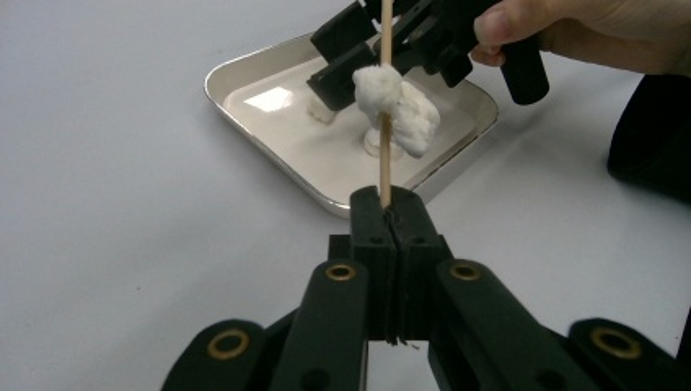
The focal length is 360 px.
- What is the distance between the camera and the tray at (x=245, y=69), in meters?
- Around 0.240 m.
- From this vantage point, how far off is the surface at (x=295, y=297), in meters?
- Around 0.155 m.
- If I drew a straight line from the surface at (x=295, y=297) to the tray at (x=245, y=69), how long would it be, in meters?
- Around 0.163 m.
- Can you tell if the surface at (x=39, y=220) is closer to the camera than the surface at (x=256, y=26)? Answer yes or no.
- Yes.
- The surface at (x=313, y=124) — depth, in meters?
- Around 0.227 m.
